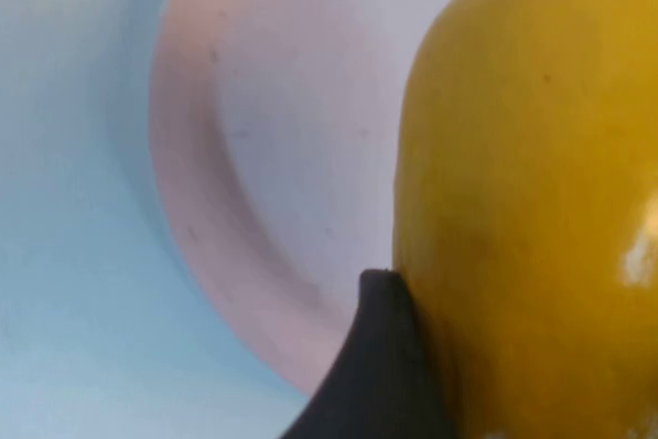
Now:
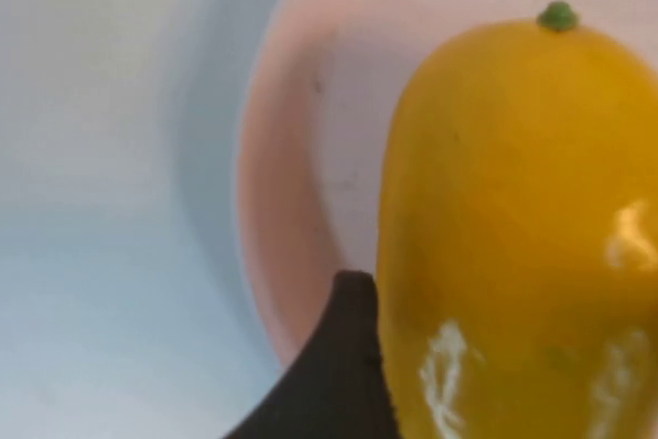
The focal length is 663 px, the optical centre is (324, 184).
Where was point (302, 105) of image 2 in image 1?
[204, 68]
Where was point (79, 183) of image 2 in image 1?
[31, 143]
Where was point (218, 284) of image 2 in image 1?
[148, 223]
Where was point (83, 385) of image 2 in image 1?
[41, 318]
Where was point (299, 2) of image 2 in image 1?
out of view
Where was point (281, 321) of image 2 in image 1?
[195, 245]
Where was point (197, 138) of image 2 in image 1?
[125, 100]
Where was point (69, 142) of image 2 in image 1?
[22, 109]
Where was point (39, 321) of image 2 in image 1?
[2, 264]
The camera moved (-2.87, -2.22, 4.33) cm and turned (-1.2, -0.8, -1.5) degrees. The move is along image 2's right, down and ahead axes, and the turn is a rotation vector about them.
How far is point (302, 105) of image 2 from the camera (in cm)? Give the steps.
Same point in image 1: (204, 68)
Lens distortion: small
Without the rotation = (204, 68) rotated by (1.2, 0.8, 1.5) degrees = (216, 51)
Disparity in x = 216 − 302 = -86 px
Pixels from centre = 216 − 324 = -108 px
Depth = (focal length × move right − pixels from centre × move ahead) ÷ disparity = (663 × (-2.87) − (-108) × 4.33) ÷ (-86) = (-1902.81 − (-467.64)) ÷ (-86) = -1435.17 ÷ (-86) = 16.7 cm
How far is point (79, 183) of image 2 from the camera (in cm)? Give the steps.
Same point in image 1: (31, 143)
Lens distortion: small
Without the rotation = (31, 143) rotated by (1.2, 0.8, 1.5) degrees = (43, 122)
Disparity in y = 122 − 183 = -61 px
Pixels from centre = 122 − 184 = -62 px
Depth = (focal length × move down − pixels from centre × move ahead) ÷ disparity = (663 × (-2.22) − (-62) × 4.33) ÷ (-61) = (-1471.86 − (-268.46)) ÷ (-61) = -1203.4 ÷ (-61) = 19.7 cm
